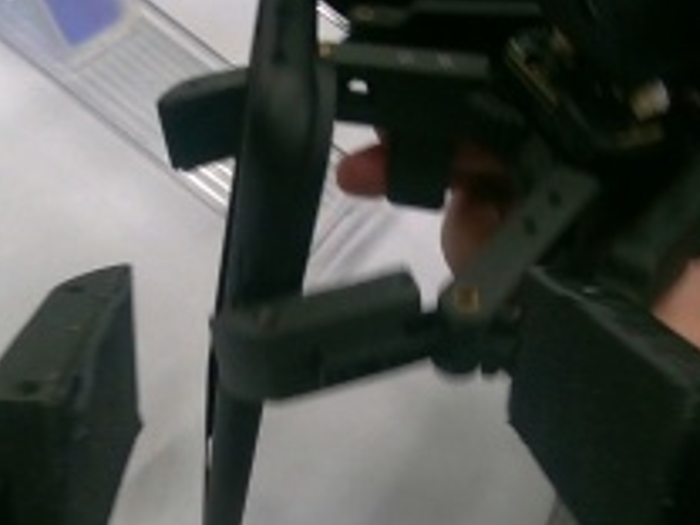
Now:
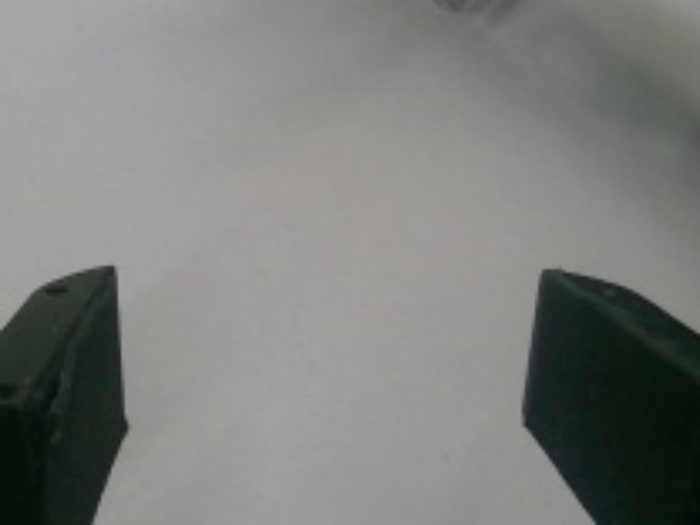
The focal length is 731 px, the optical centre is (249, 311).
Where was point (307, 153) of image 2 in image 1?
hidden
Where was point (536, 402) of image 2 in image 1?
on the gripper
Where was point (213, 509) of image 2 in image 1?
out of view
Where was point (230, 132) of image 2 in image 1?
hidden
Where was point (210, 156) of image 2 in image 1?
hidden
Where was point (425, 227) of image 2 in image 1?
out of view
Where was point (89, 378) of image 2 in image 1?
on the gripper
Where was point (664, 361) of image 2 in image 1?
on the gripper
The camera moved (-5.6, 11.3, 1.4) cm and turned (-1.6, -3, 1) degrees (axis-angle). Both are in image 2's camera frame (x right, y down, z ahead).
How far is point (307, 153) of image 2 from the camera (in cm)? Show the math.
In image 1: hidden, so can't triangulate
Depth by eye: about 25.4 cm
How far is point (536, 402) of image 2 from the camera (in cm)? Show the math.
In image 1: it moves with the camera, so can't triangulate
Depth by eye: about 10.5 cm
